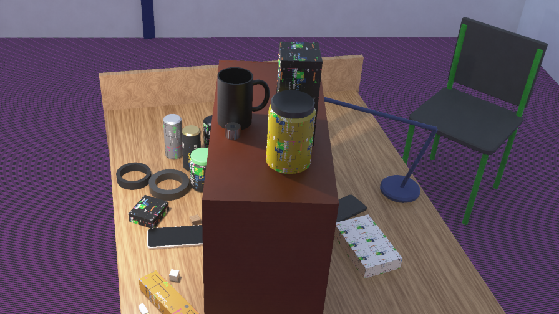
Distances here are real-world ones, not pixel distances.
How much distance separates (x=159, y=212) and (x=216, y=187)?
0.579 metres

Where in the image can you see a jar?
(290, 131)

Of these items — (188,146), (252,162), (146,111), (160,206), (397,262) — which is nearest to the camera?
(252,162)

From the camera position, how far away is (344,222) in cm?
168.8

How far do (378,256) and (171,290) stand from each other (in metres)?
0.509

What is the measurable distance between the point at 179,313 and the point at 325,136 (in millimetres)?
511

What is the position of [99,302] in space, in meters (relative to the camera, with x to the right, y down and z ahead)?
(-0.747, 0.605, 2.670)

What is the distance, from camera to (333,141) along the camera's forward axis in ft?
6.737

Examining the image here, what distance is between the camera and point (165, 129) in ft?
6.121

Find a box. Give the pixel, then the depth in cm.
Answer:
[367, 246], 161.8 cm

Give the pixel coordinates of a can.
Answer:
[189, 143]

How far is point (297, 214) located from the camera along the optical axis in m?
1.148

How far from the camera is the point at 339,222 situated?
1687mm

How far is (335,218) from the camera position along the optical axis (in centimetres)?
116.0

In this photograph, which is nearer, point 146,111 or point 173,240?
point 173,240

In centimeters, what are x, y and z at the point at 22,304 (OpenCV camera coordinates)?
(-105.3, 60.8, 263.7)

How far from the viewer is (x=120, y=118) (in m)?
2.093

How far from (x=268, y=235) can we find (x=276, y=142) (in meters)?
0.171

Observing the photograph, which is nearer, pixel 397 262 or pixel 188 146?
pixel 397 262

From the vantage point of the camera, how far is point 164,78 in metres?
2.106
